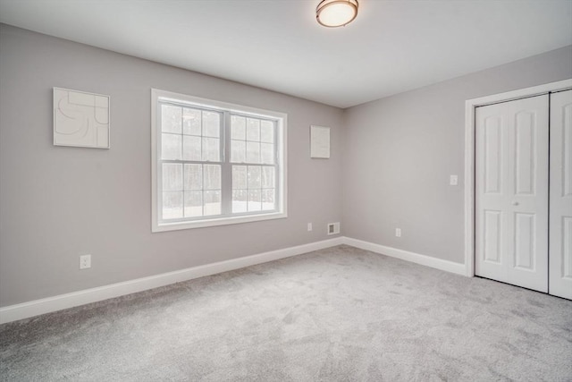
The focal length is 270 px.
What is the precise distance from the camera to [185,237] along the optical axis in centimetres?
326

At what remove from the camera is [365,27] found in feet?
7.68

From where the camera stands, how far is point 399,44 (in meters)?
2.62

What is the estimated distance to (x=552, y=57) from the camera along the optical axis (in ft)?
9.05

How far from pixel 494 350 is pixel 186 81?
12.8ft

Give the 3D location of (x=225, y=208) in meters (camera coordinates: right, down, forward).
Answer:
(-0.84, 0.25, 3.70)

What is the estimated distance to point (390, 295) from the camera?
2.81m

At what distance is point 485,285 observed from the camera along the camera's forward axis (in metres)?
3.08

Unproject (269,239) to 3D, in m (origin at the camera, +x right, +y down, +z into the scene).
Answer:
(-0.25, 0.74, 4.07)

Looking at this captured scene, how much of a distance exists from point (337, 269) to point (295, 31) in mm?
2858

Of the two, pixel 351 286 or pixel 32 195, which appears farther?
pixel 351 286

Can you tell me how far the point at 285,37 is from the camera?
8.18 ft

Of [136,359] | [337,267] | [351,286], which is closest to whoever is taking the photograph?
[136,359]

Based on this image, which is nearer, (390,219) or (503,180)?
(503,180)

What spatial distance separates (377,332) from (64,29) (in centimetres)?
374

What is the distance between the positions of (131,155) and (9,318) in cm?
175

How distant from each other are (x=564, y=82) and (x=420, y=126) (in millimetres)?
1473

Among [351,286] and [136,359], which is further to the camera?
[351,286]

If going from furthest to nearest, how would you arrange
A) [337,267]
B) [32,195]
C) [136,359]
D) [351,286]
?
[337,267] > [351,286] > [32,195] > [136,359]

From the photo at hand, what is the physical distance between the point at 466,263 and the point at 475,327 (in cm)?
144

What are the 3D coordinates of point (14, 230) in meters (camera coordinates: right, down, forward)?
(-2.37, 0.34, 2.33)

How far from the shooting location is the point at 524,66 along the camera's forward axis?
294 centimetres

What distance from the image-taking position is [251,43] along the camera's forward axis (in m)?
2.61
